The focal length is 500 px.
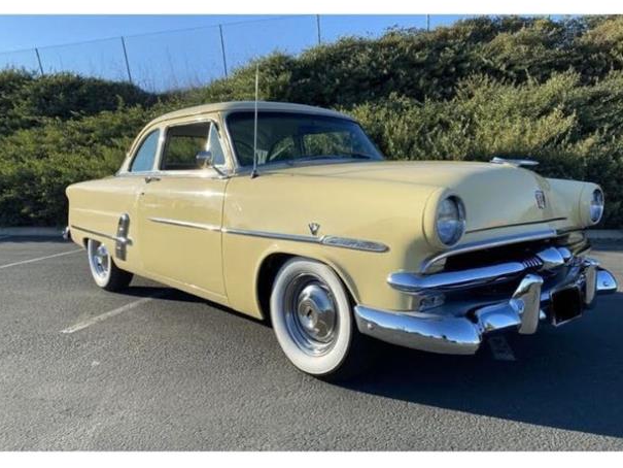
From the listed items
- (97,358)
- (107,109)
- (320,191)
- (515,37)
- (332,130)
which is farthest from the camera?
(107,109)

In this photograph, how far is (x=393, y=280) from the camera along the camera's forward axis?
7.73 ft

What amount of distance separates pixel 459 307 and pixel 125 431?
174 centimetres

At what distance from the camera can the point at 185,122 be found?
12.9 feet

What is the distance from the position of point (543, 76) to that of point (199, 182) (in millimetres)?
10713

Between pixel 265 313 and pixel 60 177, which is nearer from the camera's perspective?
pixel 265 313

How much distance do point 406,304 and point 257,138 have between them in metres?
1.71

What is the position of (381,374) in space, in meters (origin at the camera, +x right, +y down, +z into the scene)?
(0.41, 0.82, 2.94)

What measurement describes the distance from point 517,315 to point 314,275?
1.06 m

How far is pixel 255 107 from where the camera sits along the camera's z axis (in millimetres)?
3358

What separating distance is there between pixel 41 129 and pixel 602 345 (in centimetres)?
1406

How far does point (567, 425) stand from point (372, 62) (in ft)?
35.9

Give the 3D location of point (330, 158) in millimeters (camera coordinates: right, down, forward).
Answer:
(137, -561, 3707)

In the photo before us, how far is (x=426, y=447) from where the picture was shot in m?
2.22

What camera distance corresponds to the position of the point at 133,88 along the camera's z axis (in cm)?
1564

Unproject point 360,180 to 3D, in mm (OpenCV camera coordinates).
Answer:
(267, -287, 2706)

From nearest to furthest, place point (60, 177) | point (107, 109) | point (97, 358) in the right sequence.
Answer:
point (97, 358) → point (60, 177) → point (107, 109)

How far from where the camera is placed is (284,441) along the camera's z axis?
2.29 m

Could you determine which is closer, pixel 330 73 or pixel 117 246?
pixel 117 246

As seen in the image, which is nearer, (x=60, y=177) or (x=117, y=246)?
(x=117, y=246)

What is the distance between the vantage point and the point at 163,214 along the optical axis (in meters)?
3.76

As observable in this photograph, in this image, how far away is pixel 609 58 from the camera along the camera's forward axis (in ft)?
38.6

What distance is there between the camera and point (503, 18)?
13.0 metres
